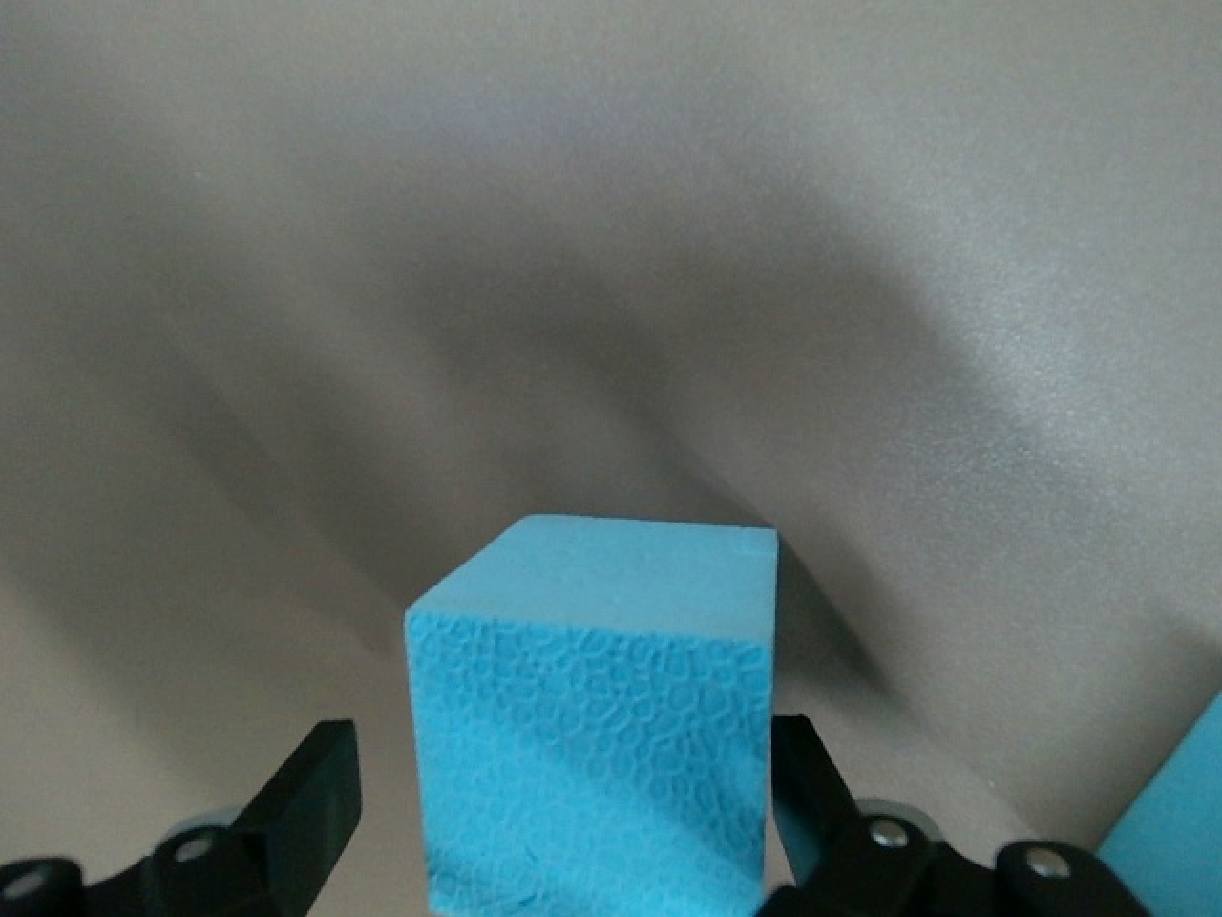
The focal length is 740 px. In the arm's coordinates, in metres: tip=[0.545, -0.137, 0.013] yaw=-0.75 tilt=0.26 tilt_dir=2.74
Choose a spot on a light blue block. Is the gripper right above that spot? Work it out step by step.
Light blue block: pixel (1165, 849)
Where the gripper would land: (567, 730)
Error right in the picture ≈ 0.120 m
Error up in the picture ≈ -0.013 m
Picture right, in the arm's axes = (cos(yaw), sin(yaw)) = (cos(-0.75), sin(-0.75)) = (0.732, -0.682)
Picture up, in the arm's axes = (-sin(yaw), cos(yaw)) = (0.682, 0.732)
Move = error right * picture right + error up * picture up = 0.120 * (0.732, -0.682) + (-0.013) * (0.682, 0.732) = (0.079, -0.091) m
Goal = tip + move = (0.545, -0.137) + (0.079, -0.091) = (0.624, -0.228) m
Distance to move = sqrt(0.079^2 + (-0.091)^2) = 0.121 m
Lined up (within 0.02 m)? 0.121 >= 0.02, so no
